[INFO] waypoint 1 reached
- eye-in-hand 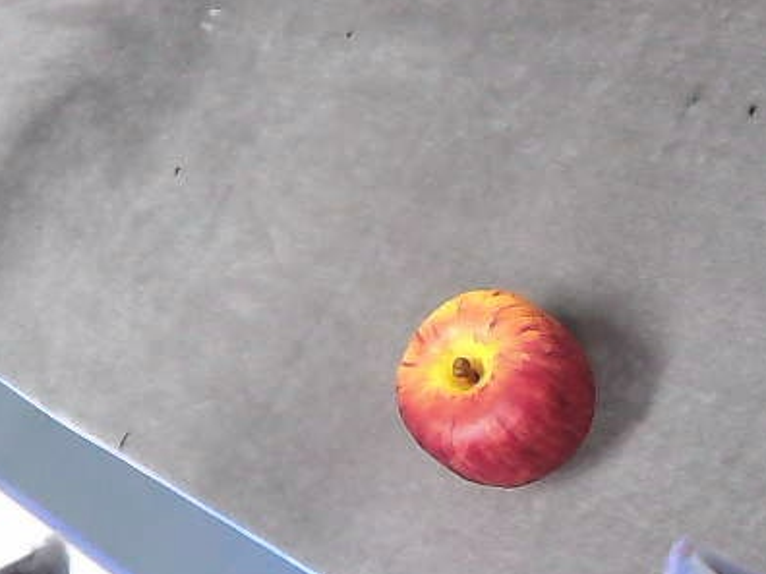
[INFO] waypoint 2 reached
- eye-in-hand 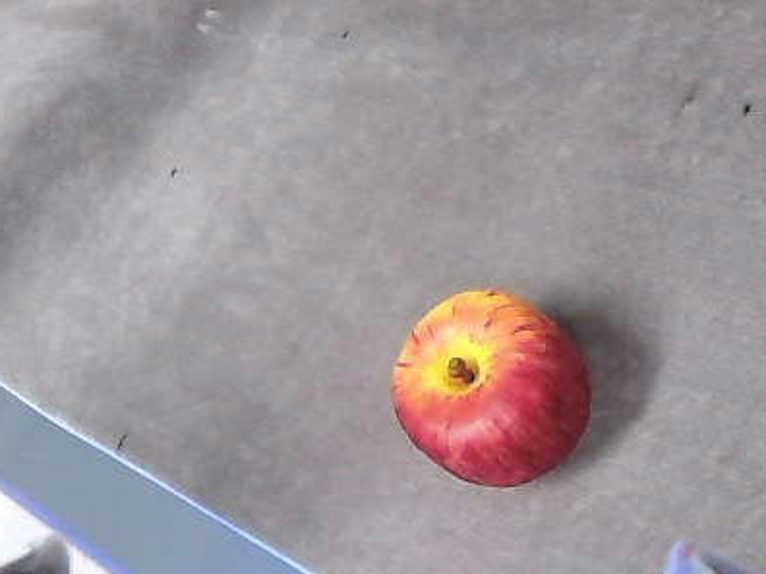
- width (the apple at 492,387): 7.3 centimeters.
